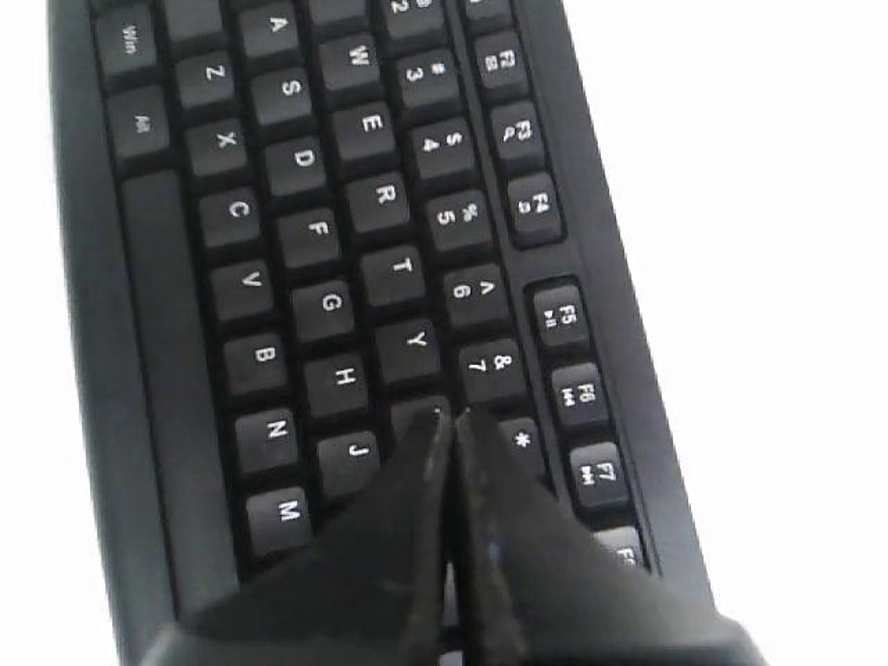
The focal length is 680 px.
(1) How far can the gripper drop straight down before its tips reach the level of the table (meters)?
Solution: 0.062
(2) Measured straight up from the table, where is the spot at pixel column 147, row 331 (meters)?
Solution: 0.016
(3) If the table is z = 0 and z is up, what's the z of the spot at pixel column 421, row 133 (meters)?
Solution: 0.021
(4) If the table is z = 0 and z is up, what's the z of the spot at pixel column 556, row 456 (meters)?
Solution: 0.021
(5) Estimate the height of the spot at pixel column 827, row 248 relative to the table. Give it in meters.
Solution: 0.000
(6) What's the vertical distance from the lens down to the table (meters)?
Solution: 0.185
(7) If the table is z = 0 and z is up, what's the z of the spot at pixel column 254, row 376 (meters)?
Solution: 0.019
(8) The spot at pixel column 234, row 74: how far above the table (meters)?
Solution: 0.019
